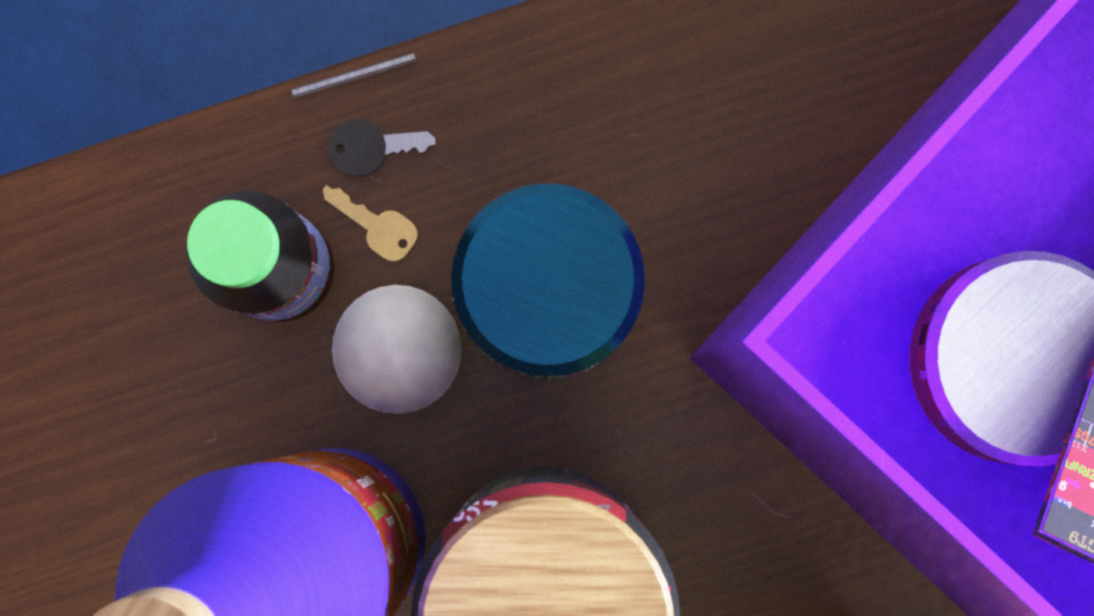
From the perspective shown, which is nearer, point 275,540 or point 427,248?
point 275,540

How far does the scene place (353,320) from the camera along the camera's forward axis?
0.587 metres

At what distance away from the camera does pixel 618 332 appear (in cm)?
51.0

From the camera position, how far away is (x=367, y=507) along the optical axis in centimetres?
48.6

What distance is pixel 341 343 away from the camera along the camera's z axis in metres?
0.589

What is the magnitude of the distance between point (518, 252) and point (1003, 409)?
213 mm

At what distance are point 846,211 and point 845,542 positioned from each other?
0.547ft

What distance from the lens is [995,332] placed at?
1.946 feet

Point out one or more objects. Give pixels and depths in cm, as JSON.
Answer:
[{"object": "can", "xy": [548, 281], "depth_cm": 51.0}]

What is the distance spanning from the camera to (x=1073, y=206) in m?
0.631

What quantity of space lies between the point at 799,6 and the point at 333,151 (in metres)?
0.206

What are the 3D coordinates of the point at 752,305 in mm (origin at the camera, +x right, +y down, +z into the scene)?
(75, -1, 553)

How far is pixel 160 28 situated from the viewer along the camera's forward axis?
57.91 inches

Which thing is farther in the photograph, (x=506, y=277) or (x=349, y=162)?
(x=349, y=162)

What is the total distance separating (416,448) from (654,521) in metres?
0.103

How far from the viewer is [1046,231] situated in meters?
0.631

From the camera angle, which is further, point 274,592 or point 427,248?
point 427,248

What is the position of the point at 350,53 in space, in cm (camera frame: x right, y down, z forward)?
(-19.1, -24.7, 147.0)
